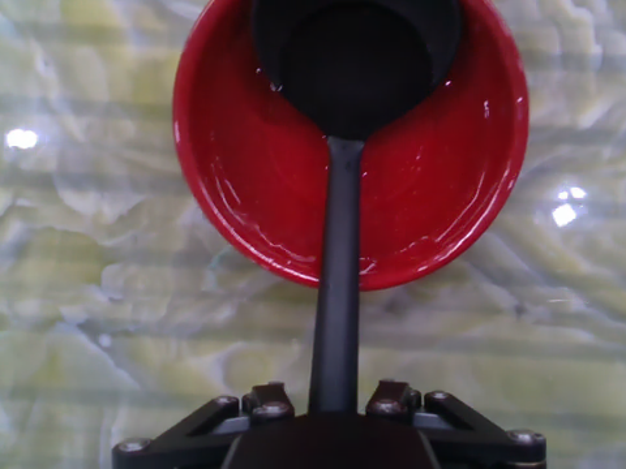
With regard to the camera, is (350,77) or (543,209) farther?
(543,209)

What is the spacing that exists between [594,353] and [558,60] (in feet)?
0.537

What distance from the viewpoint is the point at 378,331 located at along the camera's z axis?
32.8 centimetres

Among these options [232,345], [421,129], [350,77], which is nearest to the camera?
[350,77]

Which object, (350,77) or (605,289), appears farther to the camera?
(605,289)

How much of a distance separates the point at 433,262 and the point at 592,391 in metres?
0.137

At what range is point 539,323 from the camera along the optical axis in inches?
12.79

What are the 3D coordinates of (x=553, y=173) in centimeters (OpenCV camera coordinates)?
(13.3, -3.3, 31.9)

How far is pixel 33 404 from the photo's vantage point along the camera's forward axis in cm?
33.8

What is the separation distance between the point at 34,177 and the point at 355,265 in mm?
187

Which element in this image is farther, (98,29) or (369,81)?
(98,29)

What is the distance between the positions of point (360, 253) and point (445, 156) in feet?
0.223

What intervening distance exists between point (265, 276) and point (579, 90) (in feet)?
0.658

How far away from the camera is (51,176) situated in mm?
329

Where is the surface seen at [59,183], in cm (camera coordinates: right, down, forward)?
(-13.8, -2.8, 32.9)

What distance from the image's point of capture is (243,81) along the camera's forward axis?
29.6 centimetres

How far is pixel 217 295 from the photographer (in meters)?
0.330

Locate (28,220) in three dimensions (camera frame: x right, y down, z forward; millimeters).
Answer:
(-155, -8, 331)

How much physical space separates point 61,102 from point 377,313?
20.7 centimetres

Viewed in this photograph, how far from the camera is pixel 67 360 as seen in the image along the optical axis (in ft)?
1.101

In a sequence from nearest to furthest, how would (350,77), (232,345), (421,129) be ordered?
(350,77), (421,129), (232,345)

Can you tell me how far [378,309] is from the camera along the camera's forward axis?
1.075ft

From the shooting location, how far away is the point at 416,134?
31.1cm
